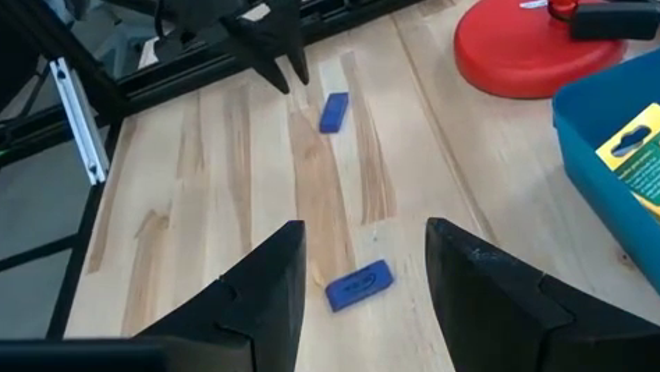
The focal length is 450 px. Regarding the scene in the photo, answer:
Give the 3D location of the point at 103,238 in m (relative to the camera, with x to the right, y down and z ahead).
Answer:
(-0.231, 0.054, 0.466)

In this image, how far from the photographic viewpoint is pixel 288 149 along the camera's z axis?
0.45m

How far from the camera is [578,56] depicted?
0.36 metres

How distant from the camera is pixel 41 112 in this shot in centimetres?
64.1

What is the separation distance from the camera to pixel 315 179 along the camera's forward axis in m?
0.42

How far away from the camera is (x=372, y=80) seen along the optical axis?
473 mm

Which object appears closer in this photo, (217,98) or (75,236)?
(75,236)

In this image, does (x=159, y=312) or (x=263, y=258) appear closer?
(x=263, y=258)

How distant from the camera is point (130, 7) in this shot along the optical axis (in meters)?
0.49

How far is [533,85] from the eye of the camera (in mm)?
374

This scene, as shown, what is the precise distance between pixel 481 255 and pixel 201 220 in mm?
381

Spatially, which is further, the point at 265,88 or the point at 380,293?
the point at 265,88

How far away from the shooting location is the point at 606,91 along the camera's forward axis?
0.30m

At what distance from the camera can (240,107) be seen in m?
0.52

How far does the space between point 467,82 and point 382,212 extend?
0.15m

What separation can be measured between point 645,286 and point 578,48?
0.643ft

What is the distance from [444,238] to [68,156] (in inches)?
25.25

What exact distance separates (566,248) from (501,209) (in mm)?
51

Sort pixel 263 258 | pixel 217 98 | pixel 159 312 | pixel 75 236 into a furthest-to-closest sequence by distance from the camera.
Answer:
pixel 217 98 → pixel 75 236 → pixel 159 312 → pixel 263 258

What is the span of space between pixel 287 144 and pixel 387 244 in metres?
0.16

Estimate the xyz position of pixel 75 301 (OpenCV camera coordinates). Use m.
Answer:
(-0.236, 0.107, 0.426)

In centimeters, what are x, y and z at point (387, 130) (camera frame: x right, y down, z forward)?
(5.3, -5.2, 42.2)

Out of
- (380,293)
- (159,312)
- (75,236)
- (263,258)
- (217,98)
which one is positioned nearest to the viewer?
(263,258)
